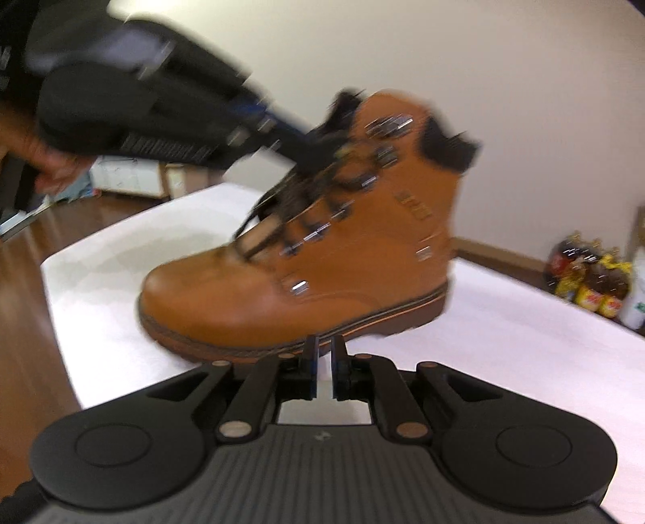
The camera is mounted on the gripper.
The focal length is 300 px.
Which lies at the greater depth: the point at (383, 86) or the point at (544, 344)?
The point at (383, 86).
Depth of the point at (76, 258) from the viewer? Roughly is fine.
32 centimetres.
From the camera's point of view, is the point at (90, 184) or the point at (460, 43) farther away?
The point at (90, 184).
